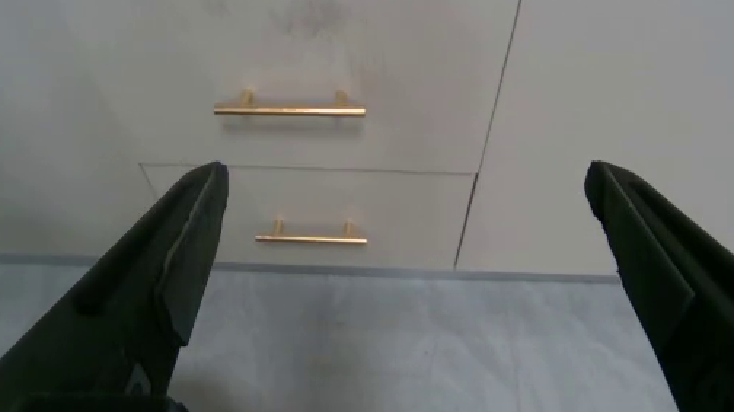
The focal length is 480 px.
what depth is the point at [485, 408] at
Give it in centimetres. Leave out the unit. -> 65.2
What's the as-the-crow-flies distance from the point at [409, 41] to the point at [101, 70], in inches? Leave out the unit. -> 11.1
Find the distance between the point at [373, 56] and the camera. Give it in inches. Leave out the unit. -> 15.9
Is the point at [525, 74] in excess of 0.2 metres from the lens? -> yes
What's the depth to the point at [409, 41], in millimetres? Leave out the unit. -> 391
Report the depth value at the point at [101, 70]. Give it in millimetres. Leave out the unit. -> 431
